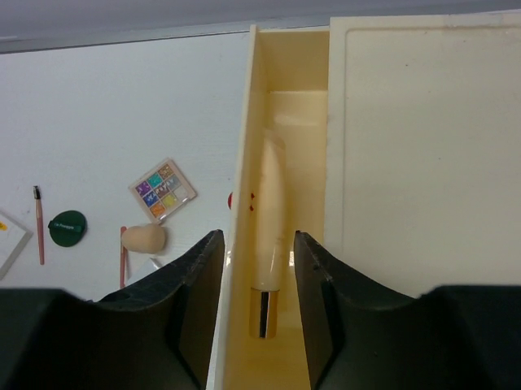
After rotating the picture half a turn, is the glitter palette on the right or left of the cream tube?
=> right
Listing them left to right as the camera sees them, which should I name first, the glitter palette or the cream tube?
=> the glitter palette
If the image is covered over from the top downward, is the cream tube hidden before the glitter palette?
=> no
